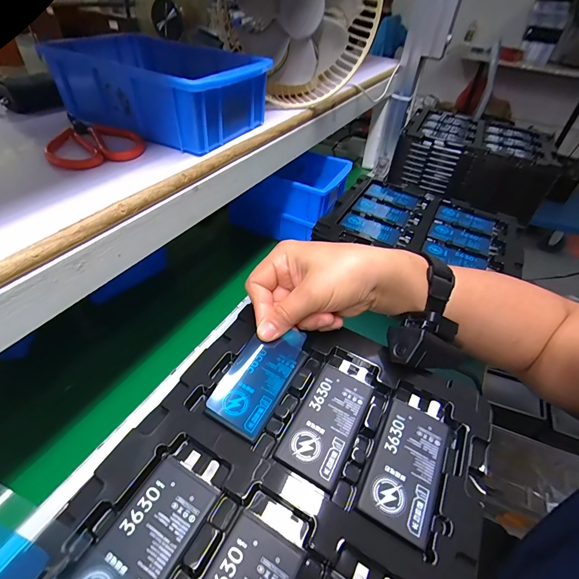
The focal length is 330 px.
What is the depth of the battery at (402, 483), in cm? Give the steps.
Edges: (429, 415), (388, 529)
Physical span ≈ 8.4 cm
Span in the image = sqrt((429 - 388)^2 + (529 - 415)^2) = 121 px
Distance from the camera = focal length * physical span / span in the image = 330 * 8.4 / 121 = 22.9 cm
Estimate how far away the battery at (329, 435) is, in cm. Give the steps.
Edges: (353, 377), (302, 475)
Physical span ≈ 8.2 cm
Span in the image = sqrt((353 - 302)^2 + (475 - 377)^2) = 110 px
Distance from the camera = focal length * physical span / span in the image = 330 * 8.2 / 110 = 24.6 cm
